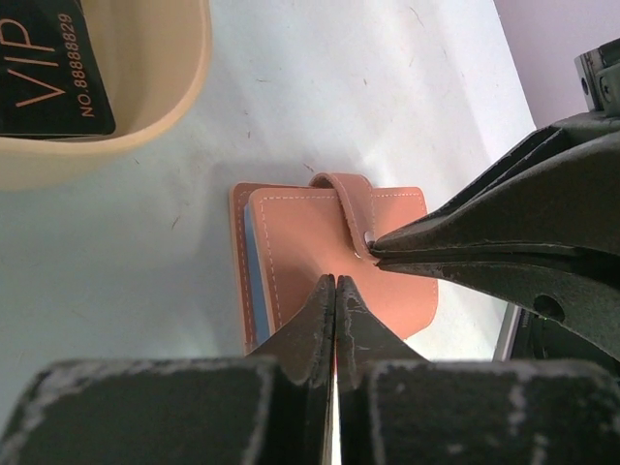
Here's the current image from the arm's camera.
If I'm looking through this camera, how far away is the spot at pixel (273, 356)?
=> The depth is 8.0 cm.
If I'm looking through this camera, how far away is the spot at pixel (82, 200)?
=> The depth is 12.0 cm.
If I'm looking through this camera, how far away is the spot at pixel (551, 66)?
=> The depth is 50.1 cm.
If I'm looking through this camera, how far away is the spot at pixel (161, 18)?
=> The depth is 11.3 cm.
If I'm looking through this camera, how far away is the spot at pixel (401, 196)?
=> The depth is 19.2 cm.
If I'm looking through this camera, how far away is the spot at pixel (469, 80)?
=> The depth is 34.7 cm.
